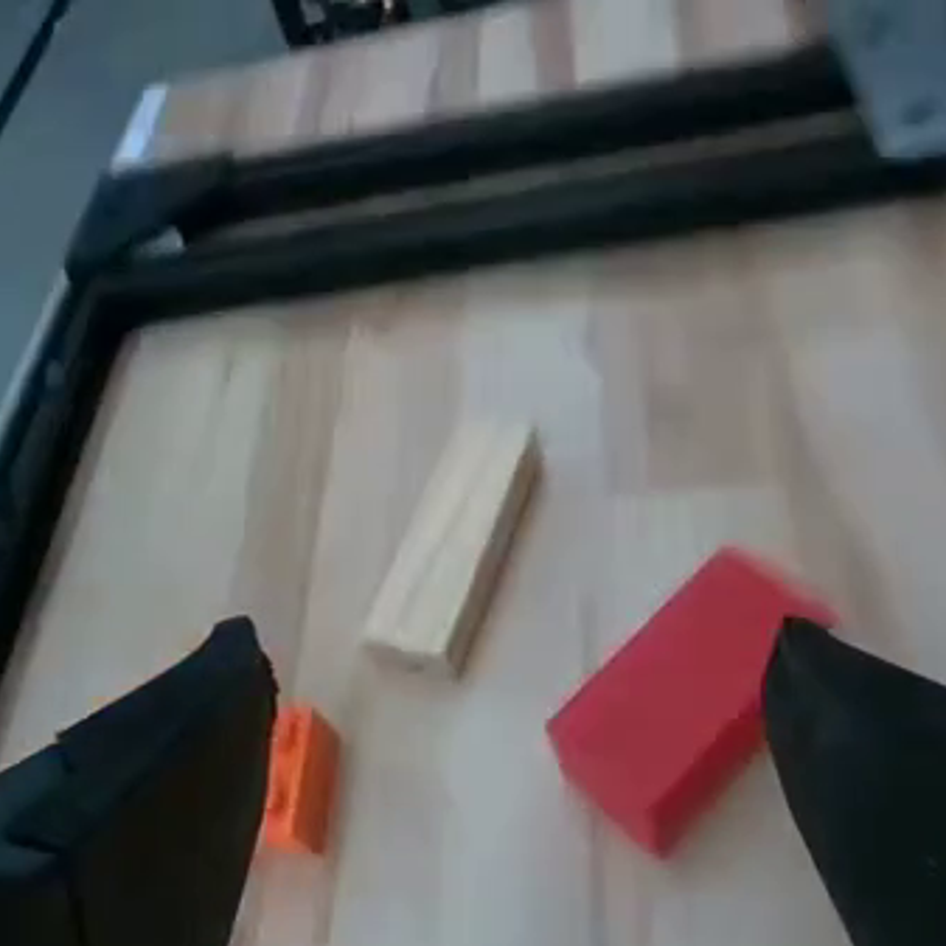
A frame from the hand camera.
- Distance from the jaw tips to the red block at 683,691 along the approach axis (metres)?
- 0.071 m
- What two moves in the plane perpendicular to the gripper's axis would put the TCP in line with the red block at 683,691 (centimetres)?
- right by 4.3 cm, down by 4.5 cm
